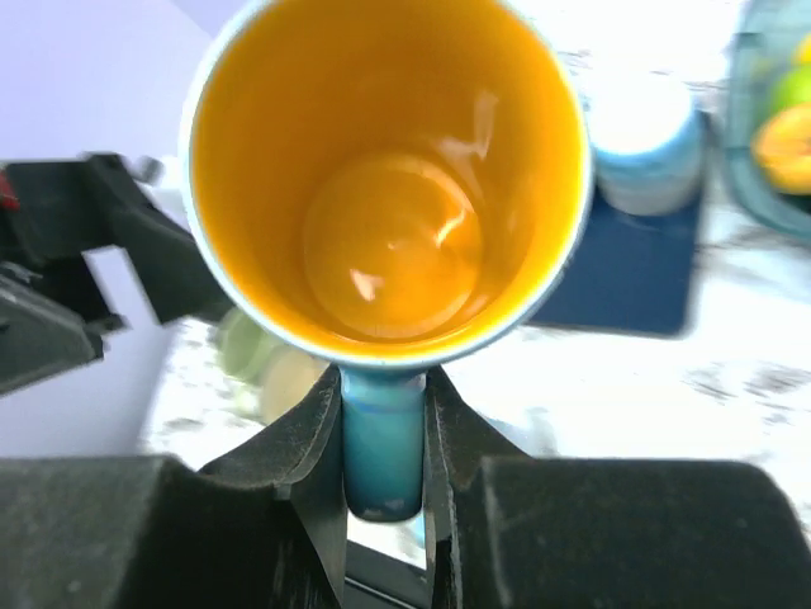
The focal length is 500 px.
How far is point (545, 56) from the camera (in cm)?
10.5
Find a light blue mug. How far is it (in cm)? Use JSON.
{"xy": [494, 157], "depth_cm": 13.5}
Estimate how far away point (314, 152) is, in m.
0.144
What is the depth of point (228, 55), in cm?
10.4
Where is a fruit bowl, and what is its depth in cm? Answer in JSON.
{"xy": [776, 26], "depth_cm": 37.9}
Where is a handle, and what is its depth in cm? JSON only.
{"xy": [384, 405], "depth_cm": 10.9}
